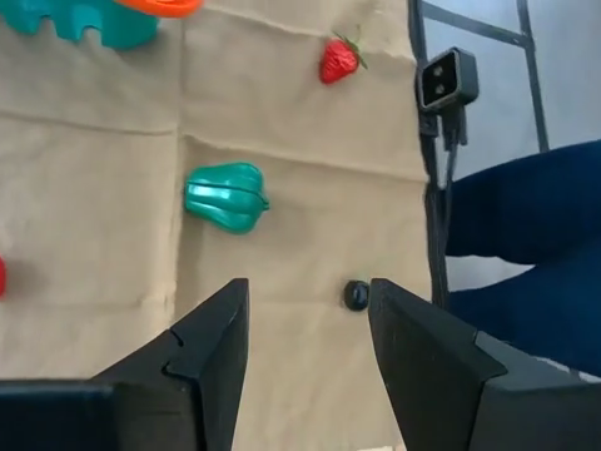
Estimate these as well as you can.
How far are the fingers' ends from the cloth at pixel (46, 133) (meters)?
0.235 meters
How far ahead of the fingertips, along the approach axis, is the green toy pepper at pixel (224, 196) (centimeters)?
16.6 centimeters
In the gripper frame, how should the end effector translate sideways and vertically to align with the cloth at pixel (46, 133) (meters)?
0.161 meters to the left, 0.025 meters up
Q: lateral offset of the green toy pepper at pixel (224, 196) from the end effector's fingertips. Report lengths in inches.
1.9 inches to the left
